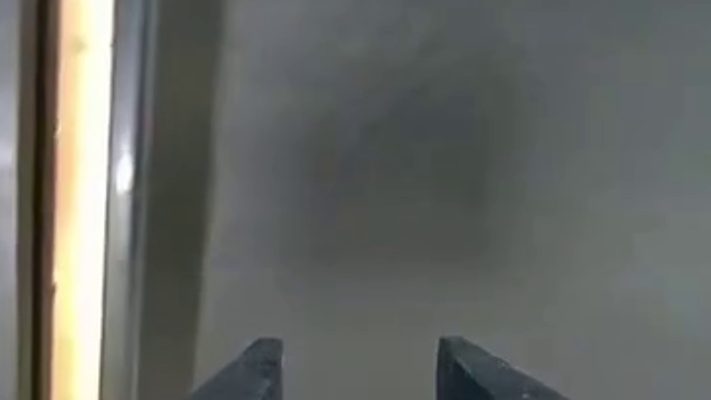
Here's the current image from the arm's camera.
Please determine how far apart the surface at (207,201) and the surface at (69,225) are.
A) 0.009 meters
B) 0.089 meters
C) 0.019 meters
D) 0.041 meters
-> D
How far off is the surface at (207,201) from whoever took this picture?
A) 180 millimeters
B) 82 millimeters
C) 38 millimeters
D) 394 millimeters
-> A
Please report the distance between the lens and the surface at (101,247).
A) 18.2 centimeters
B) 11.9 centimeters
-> A
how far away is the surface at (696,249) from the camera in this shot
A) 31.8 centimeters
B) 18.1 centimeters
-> B
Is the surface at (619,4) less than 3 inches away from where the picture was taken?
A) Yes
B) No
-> B
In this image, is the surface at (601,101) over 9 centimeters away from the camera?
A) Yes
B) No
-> A
